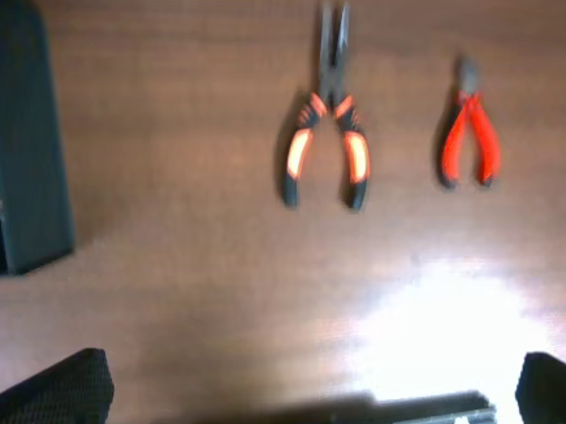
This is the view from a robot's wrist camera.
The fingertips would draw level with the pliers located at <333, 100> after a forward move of twenty-eight centimetres.
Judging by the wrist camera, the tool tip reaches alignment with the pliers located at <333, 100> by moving up.
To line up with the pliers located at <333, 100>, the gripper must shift right.
